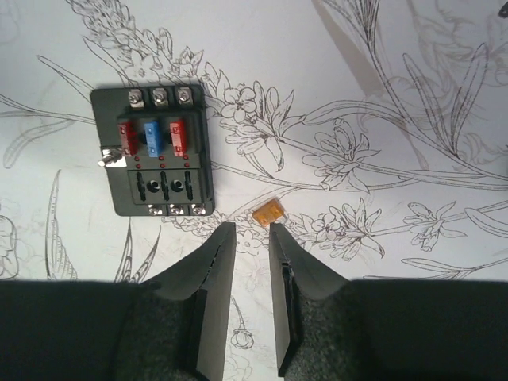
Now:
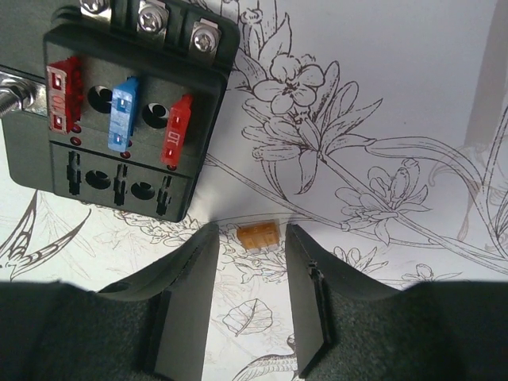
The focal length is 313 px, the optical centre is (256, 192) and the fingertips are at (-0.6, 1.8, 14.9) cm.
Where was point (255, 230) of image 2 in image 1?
[263, 209]
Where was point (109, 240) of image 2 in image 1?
[176, 249]
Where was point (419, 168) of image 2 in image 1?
[347, 123]
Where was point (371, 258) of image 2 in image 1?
[364, 209]
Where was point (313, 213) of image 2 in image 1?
[296, 182]
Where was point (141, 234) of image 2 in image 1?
[194, 237]
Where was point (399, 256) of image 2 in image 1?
[387, 201]
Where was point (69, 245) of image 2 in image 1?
[154, 260]
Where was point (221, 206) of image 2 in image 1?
[235, 197]
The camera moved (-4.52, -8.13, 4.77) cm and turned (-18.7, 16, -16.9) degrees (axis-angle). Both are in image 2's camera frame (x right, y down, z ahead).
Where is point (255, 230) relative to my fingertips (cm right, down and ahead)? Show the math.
In image 1: (263, 209)
Lens distortion: small
Without the rotation = (263, 209) rotated by (18.7, -16, 16.9) degrees = (183, 92)
Shift in y = 92 - 230 = -138 px
Pixels from centre = 92 - 192 = -100 px
Depth = (focal length × move down - pixels from centre × move ahead) / shift = (313 × (-8.13) - (-100) × 4.77) / (-138) = (-2544.69 - (-477)) / (-138) = -2067.69 / (-138) = 15.0 cm
Right of the camera = (x - centre x) × depth / focal length = (255 - 256) × 15.0 / 313 = 0.0 cm
Down from the camera = (y - centre y) × depth / focal length = (230 - 192) × 15.0 / 313 = 1.8 cm
From the fingertips = (right, down, depth) - fingertips = (0.0, 1.8, 15.0) - (-0.6, 1.8, 14.9) = (0.6, 0.0, 0.1) cm
Between the fingers? yes
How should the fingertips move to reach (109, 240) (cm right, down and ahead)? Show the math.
In image 1: (176, 249)
Lens distortion: small
Without the rotation = (176, 249) rotated by (18.7, -16, 16.9) degrees = (73, 104)
Shift in y = 104 - 240 = -136 px
Pixels from centre = 104 - 192 = -88 px
Depth = (focal length × move down - pixels from centre × move ahead) / shift = (313 × (-8.13) - (-88) × 4.77) / (-136) = (-2544.69 - (-419.76)) / (-136) = -2124.93 / (-136) = 15.6 cm
Right of the camera = (x - centre x) × depth / focal length = (109 - 256) × 15.6 / 313 = -7.3 cm
Down from the camera = (y - centre y) × depth / focal length = (240 - 192) × 15.6 / 313 = 2.4 cm
From the fingertips = (right, down, depth) - fingertips = (-7.3, 2.4, 15.6) - (-0.6, 1.8, 14.9) = (-6.7, 0.6, 0.7) cm
Between the fingers? no
